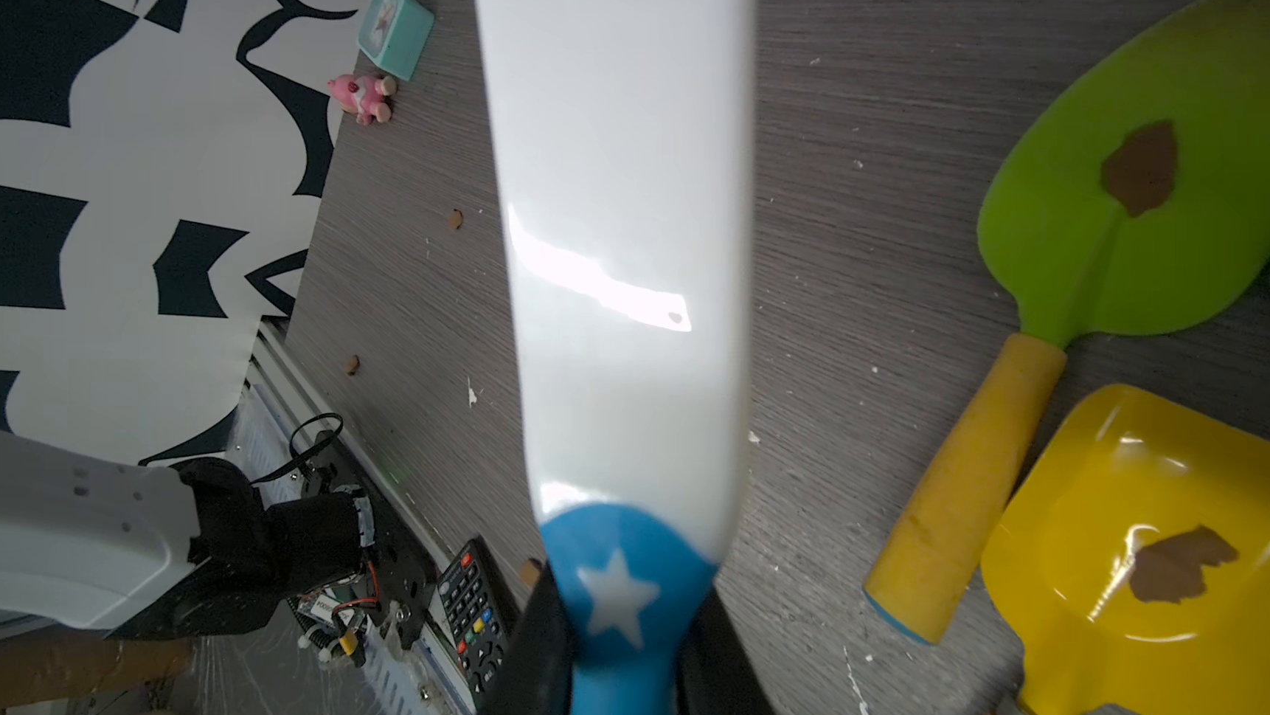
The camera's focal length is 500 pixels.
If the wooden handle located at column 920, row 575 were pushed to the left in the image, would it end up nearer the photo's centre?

yes

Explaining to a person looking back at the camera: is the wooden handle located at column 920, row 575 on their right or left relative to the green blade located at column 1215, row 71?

right

